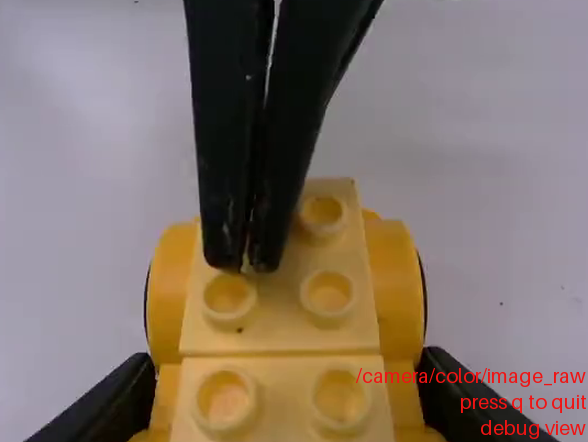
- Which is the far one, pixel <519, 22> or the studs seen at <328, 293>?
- pixel <519, 22>
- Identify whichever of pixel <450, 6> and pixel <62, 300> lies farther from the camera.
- pixel <450, 6>
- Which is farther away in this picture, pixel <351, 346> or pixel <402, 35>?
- pixel <402, 35>
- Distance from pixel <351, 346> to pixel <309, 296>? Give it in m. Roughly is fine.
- around 0.01 m
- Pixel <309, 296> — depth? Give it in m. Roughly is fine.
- around 0.07 m
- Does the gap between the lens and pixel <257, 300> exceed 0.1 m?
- no
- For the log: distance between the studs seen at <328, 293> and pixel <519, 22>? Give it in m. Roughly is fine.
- around 0.21 m
